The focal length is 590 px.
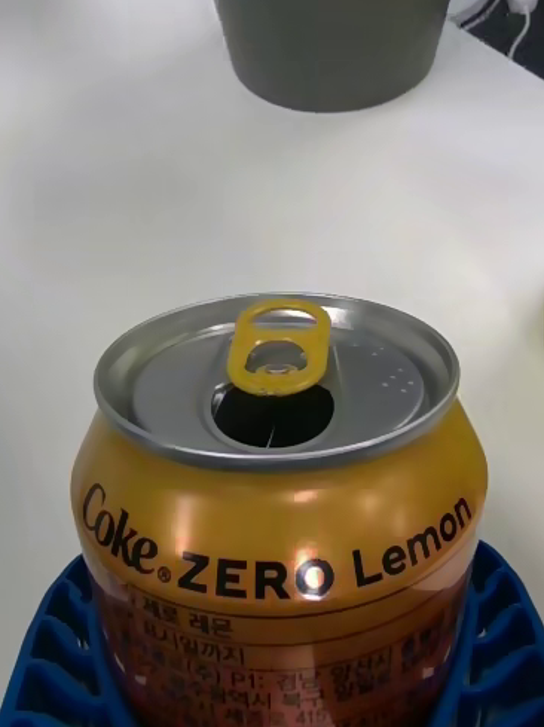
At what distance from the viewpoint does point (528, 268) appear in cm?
32.8

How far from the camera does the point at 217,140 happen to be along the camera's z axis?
1.361ft

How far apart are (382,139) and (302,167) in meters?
0.061

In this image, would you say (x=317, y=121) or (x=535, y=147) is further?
(x=317, y=121)

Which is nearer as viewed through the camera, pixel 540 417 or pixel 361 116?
pixel 540 417

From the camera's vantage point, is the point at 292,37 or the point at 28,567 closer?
the point at 28,567

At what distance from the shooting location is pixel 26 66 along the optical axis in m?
0.484

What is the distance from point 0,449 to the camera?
11.67 inches

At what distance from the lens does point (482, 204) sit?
0.357 meters

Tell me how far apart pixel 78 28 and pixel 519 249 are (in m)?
0.428

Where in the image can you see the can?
[280,510]

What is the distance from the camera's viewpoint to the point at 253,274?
347 mm

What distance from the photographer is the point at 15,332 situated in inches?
13.21

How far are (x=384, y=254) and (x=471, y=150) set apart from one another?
0.356ft

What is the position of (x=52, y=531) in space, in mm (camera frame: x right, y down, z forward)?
(-101, 77, 273)

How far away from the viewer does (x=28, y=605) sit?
0.839 feet

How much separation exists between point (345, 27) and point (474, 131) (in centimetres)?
11.1

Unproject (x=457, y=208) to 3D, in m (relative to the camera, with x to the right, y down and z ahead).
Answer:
(0.115, -0.096, 0.358)
